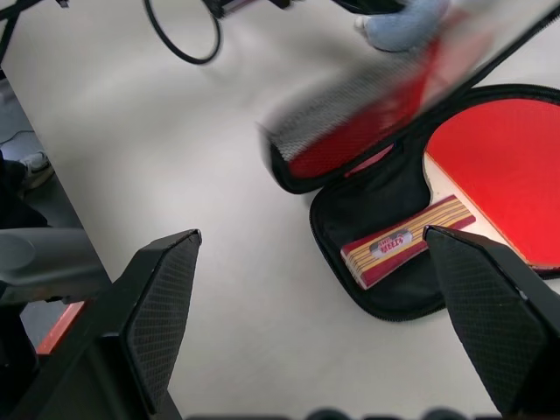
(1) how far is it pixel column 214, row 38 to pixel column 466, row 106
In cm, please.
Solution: Around 24.7 cm.
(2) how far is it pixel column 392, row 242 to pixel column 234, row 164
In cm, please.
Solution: Around 13.9 cm.
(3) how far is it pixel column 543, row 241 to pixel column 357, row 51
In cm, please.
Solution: Around 22.7 cm.
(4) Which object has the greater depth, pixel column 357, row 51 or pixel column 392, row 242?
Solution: Pixel column 357, row 51.
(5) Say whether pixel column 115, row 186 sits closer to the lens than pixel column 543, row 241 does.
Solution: No.
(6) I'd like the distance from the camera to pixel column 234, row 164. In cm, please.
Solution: Around 28.8 cm.
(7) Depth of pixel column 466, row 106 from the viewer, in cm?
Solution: Around 29.5 cm.
